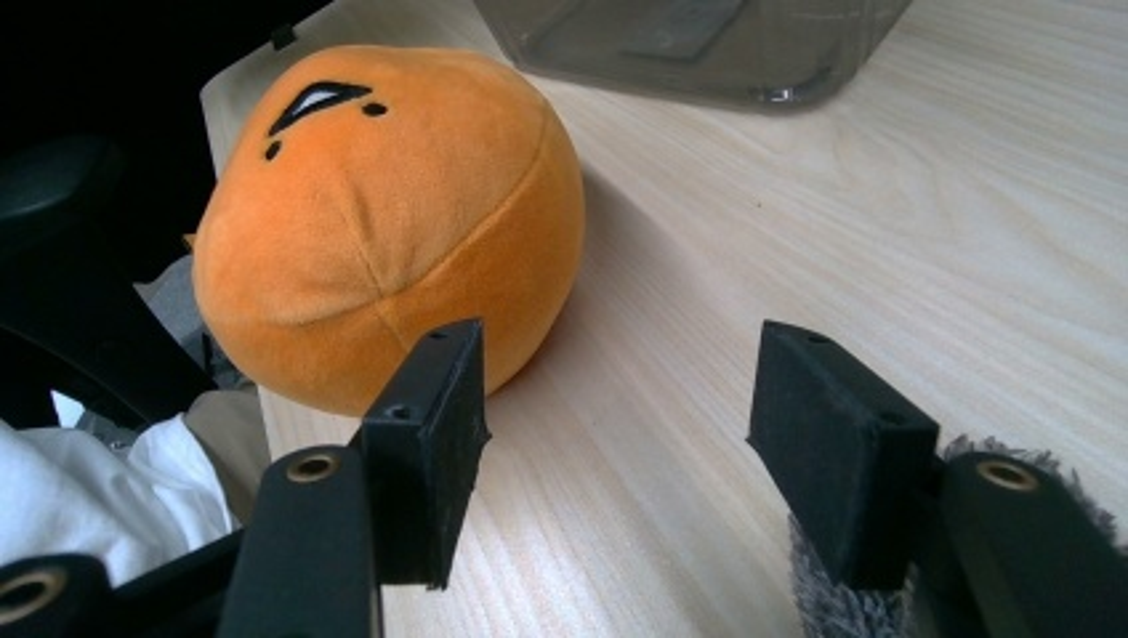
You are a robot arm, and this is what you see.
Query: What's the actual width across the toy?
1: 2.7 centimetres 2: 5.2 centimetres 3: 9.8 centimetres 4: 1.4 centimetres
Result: 3
